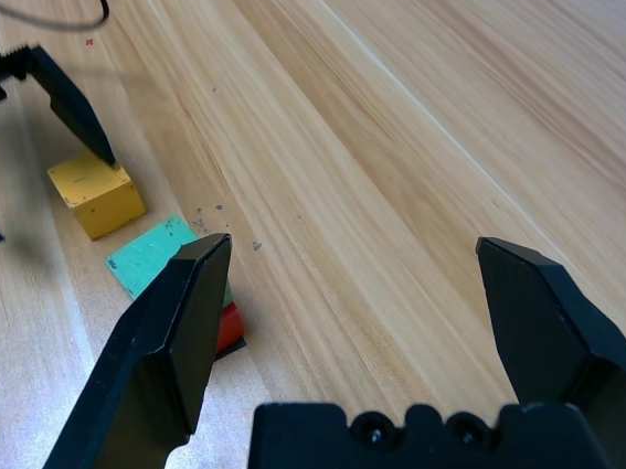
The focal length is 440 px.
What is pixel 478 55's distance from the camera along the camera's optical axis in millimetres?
415

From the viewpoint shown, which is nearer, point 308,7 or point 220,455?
point 220,455

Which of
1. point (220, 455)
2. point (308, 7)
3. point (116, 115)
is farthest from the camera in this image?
point (308, 7)

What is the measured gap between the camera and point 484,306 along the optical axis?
0.916ft

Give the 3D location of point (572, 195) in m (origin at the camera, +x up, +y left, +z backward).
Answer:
(0.030, -0.199, -0.330)

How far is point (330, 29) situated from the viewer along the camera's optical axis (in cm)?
43.2

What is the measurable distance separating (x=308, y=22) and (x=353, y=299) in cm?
30.2

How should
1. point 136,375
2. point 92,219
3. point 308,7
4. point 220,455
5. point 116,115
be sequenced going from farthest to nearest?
point 308,7
point 116,115
point 92,219
point 220,455
point 136,375

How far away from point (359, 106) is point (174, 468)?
299 mm

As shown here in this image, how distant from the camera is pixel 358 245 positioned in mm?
302

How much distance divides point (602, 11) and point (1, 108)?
595 millimetres

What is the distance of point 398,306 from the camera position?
27.7 centimetres

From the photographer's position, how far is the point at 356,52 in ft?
1.36

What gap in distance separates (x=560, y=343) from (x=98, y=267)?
0.28m

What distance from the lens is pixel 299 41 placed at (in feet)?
1.38

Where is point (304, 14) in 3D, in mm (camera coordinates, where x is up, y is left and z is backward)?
(225, 9, -443)

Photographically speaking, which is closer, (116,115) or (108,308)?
(108,308)

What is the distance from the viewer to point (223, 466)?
0.734 feet

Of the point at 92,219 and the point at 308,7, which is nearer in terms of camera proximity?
the point at 92,219

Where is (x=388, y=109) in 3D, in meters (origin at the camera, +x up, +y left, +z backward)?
(0.108, -0.065, -0.377)

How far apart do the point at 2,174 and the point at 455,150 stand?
1.153ft

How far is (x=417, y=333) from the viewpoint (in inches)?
10.52

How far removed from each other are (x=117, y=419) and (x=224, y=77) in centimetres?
36.8
